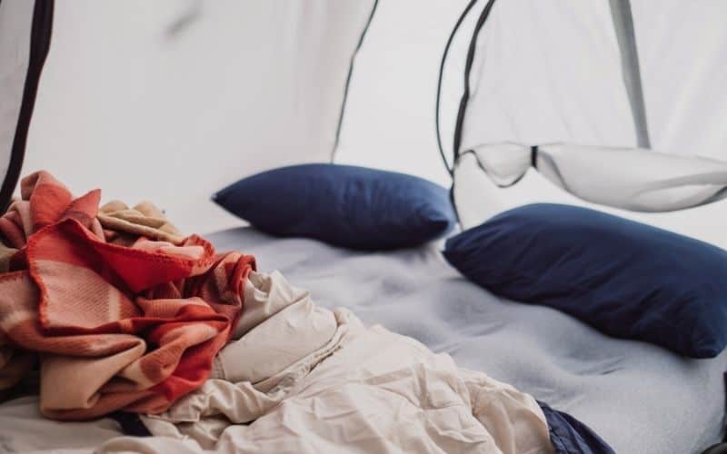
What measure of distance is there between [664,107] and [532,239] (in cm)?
42

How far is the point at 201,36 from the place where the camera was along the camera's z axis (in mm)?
1837

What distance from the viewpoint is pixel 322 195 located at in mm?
1847

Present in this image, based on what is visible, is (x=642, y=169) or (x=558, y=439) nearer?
(x=558, y=439)

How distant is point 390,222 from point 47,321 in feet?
3.48

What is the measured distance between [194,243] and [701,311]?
960 millimetres

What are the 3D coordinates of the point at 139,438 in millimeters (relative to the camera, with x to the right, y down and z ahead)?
(-262, 247, 748)

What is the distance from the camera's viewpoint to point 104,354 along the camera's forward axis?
0.83 m

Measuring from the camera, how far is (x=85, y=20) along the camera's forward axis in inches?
63.3

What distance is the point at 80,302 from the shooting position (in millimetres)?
887

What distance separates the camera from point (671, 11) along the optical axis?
139 cm

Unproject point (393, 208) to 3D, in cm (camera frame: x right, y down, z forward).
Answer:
(8, -5, 177)

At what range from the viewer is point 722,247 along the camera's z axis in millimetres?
1494

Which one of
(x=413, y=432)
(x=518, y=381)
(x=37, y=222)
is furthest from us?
(x=518, y=381)

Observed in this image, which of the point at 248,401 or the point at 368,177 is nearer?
the point at 248,401

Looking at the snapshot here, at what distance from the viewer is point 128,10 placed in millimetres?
1666

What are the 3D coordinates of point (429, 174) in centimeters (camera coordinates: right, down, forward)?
(21, -17, 207)

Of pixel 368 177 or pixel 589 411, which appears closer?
pixel 589 411

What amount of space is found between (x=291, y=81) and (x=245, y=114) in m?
0.19

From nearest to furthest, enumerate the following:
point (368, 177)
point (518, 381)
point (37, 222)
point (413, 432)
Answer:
point (413, 432) → point (37, 222) → point (518, 381) → point (368, 177)

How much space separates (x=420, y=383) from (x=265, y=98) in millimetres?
1387

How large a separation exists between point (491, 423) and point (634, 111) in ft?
3.03

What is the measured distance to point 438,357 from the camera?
3.35 feet
